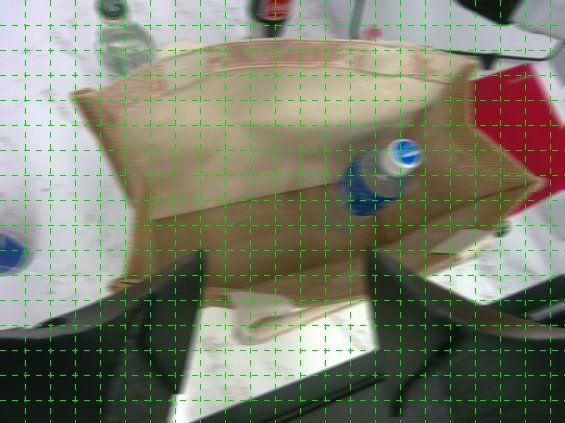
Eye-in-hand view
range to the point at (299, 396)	43.7 centimetres
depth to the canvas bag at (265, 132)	38.2 centimetres
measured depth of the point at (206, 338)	43.3 centimetres
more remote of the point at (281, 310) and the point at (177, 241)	the point at (177, 241)
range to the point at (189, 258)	12.7 centimetres
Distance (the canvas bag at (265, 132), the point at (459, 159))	19.7 centimetres
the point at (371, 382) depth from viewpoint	45.8 centimetres
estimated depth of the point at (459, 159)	30.8 centimetres
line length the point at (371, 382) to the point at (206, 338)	22.5 centimetres
